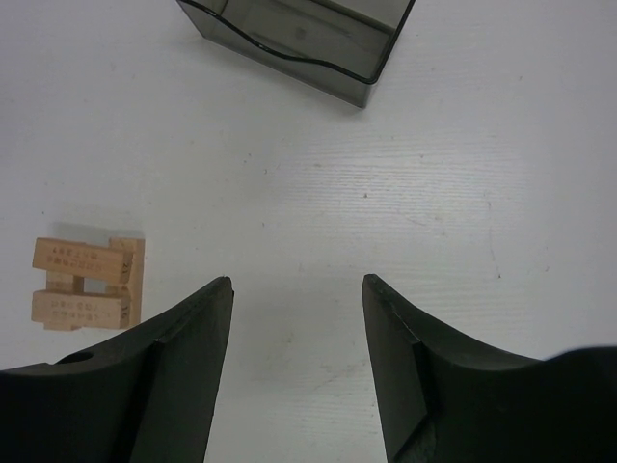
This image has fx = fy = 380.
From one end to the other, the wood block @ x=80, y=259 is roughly 8 cm.
